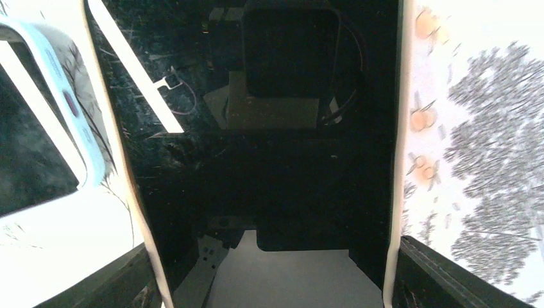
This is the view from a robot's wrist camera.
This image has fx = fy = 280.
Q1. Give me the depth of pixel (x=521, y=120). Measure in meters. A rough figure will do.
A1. 0.15 meters

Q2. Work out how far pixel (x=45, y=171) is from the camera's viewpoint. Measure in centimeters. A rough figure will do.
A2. 11 centimeters

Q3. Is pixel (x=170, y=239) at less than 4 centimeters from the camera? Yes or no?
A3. no

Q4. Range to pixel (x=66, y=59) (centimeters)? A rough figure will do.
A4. 12 centimeters

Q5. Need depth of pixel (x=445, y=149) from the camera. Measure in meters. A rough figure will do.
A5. 0.15 meters

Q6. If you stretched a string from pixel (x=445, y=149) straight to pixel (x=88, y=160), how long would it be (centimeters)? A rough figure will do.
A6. 17 centimeters

